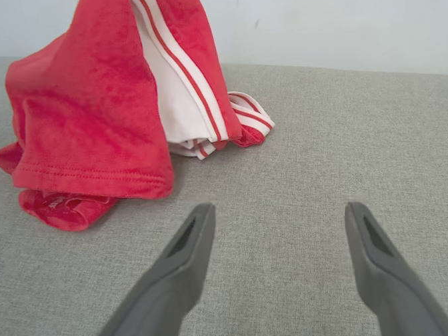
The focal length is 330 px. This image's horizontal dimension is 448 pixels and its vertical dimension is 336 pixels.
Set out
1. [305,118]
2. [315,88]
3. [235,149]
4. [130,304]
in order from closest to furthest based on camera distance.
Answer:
[130,304]
[235,149]
[305,118]
[315,88]

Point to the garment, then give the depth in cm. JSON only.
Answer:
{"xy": [84, 119], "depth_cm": 25.0}

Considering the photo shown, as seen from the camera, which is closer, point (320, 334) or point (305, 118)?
point (320, 334)

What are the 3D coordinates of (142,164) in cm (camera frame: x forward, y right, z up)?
(24.7, -5.6, 0.2)

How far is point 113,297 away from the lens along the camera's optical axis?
22.2cm

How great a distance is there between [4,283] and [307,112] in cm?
28.2

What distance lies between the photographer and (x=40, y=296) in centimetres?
23.1

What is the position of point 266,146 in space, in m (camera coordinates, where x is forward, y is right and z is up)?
(0.296, 0.038, 0.019)

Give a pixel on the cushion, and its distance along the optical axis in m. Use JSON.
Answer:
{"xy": [432, 152], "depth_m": 0.275}

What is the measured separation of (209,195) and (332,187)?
3.89 inches

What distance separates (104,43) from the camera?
0.226 metres

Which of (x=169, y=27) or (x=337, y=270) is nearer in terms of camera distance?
(x=337, y=270)

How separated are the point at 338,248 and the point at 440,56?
1.537 ft

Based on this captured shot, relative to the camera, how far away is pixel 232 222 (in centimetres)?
24.4

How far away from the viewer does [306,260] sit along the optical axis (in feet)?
0.712

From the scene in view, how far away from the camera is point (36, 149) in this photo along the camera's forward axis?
0.824 ft

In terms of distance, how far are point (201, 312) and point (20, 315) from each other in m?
0.114

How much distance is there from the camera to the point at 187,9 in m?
0.250

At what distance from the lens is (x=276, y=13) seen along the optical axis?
0.533 m
